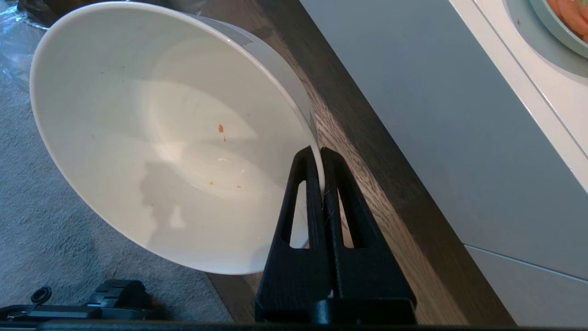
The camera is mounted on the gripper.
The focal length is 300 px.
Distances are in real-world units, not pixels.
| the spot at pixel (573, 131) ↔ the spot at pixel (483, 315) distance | 558 millimeters. |
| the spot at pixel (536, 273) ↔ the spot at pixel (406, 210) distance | 290 millimeters. |
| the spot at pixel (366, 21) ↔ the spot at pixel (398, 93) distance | 114 millimeters. |
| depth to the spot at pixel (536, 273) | 390 millimeters. |
